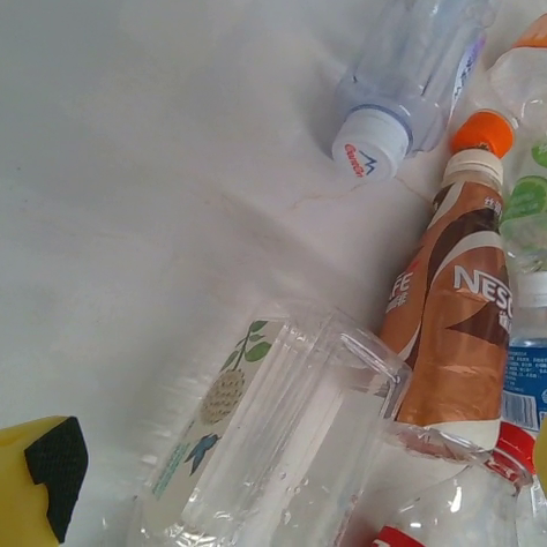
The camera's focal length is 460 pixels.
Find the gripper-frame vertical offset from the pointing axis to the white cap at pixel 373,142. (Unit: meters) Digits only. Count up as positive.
0.037

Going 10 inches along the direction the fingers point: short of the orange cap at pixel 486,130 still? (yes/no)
no

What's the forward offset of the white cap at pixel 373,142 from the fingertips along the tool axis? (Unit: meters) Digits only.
0.128

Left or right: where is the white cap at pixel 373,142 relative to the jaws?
right

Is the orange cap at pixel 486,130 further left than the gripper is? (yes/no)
no

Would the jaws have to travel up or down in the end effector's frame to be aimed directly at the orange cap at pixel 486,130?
up

